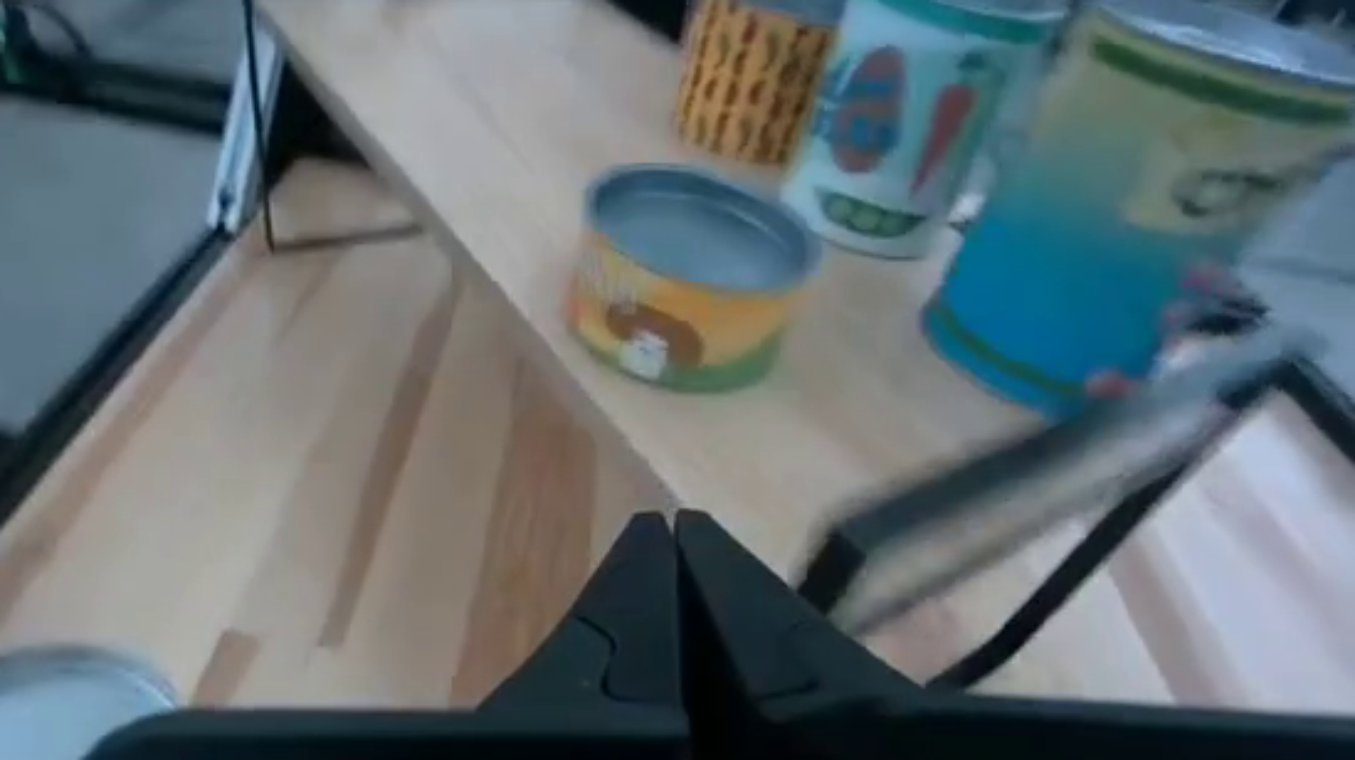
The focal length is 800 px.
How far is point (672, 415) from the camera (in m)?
0.204
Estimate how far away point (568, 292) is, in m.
0.238
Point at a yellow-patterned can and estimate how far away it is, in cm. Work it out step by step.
Pixel: (677, 307)
Edges: (590, 244), (789, 319)
Size in pixels = sqrt((789 - 590)**2 + (319 - 244)**2) = 213 px
Physical size ~ 5.4 cm
Depth = focal length * physical size / size in pixels = 800 * 5.4 / 213 = 20.3 cm
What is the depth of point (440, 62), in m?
0.357
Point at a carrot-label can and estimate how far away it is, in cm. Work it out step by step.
Pixel: (929, 55)
Edges: (822, 82), (980, 140)
Size in pixels = sqrt((980 - 822)**2 + (140 - 82)**2) = 168 px
Physical size ~ 5.5 cm
Depth = focal length * physical size / size in pixels = 800 * 5.5 / 168 = 26.2 cm
